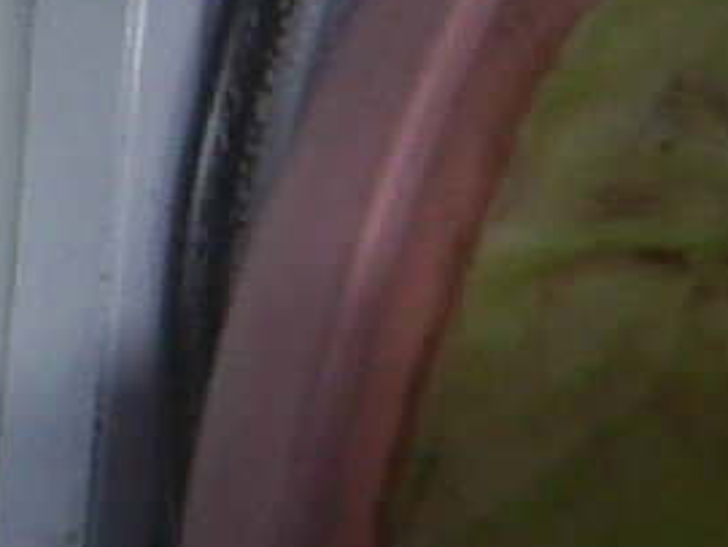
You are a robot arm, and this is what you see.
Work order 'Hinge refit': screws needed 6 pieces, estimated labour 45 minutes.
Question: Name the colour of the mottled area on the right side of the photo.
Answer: Dull yellowish green

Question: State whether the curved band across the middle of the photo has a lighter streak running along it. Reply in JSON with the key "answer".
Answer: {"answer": "yes"}

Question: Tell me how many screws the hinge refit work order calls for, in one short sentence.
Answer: The hinge refit work order calls for 6 screws.

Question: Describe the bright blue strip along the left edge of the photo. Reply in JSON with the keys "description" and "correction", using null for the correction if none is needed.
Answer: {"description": "a pale, upright, blurry strip", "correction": "The strip along the left edge is pale greyish white, not bright blue."}

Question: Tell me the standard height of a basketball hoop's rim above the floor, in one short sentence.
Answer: A standard basketball rim is 10 feet (about 3.05 metres) above the floor.

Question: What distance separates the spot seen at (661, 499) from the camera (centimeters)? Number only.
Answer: 13.1

